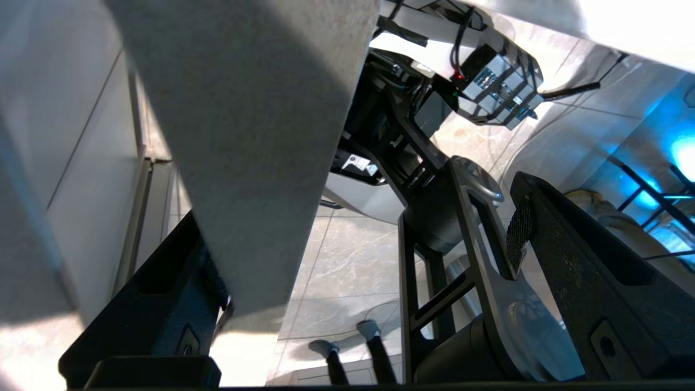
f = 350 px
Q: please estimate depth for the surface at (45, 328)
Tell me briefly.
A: About 37.6 centimeters.
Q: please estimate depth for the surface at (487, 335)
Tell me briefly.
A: About 36.1 centimeters.
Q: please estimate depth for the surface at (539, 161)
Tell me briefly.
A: About 131.2 centimeters.
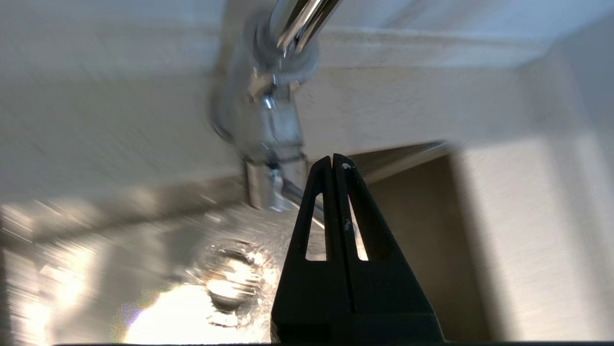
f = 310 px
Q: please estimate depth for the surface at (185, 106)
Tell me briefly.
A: About 27.0 centimeters.
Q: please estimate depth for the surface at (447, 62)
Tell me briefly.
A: About 41.7 centimeters.
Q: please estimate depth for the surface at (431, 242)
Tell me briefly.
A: About 40.1 centimeters.
